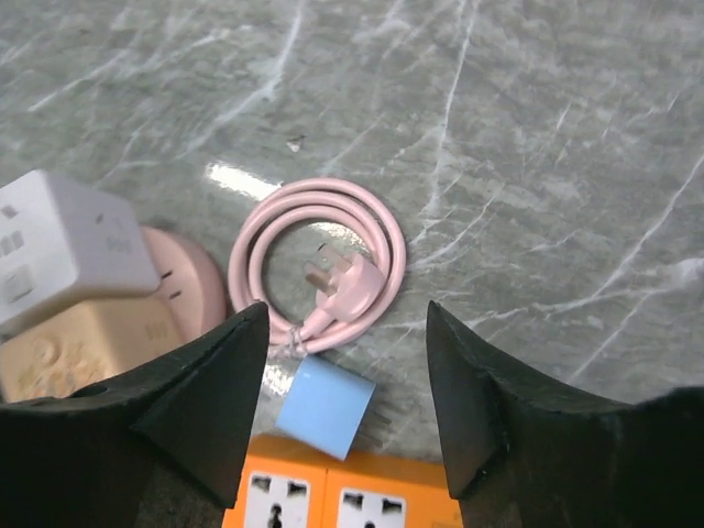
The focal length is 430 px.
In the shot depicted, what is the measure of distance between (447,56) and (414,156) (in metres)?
0.064

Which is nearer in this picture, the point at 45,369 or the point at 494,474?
the point at 494,474

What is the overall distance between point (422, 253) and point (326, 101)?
112mm

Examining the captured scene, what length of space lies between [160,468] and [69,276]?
15.0cm

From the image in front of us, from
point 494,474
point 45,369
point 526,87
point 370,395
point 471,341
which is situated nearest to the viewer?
point 494,474

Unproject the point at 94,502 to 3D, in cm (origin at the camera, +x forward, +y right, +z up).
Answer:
(6.0, -3.7, -3.4)

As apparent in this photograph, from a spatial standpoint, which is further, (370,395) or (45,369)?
(370,395)

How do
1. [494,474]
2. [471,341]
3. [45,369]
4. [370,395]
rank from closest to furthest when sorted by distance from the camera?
[494,474] → [471,341] → [45,369] → [370,395]

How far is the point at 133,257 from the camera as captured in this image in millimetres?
229

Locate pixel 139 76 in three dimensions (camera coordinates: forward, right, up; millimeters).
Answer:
(290, -150, 125)

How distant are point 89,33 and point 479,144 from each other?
27.8cm

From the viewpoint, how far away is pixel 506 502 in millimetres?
69

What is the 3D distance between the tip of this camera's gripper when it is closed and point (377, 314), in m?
0.094

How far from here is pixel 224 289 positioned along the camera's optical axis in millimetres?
269

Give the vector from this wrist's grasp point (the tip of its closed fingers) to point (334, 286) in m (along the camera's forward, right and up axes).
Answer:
(0.081, -0.008, 0.005)

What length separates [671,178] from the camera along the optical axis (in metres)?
0.236

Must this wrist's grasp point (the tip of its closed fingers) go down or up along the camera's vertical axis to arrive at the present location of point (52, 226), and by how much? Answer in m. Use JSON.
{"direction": "up", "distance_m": 0.034}

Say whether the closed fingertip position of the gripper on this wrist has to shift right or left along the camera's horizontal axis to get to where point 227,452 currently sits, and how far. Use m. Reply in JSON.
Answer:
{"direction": "left", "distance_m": 0.028}

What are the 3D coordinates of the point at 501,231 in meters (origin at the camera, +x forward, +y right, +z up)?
(0.247, 0.081, 0.017)

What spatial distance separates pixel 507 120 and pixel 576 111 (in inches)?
1.52

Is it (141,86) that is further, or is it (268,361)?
(141,86)

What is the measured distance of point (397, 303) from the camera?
0.253 meters

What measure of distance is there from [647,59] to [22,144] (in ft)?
1.328

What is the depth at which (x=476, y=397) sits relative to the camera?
80 mm

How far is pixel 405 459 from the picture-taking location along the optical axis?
0.244 metres

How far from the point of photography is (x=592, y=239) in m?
0.240

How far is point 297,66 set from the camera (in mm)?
273
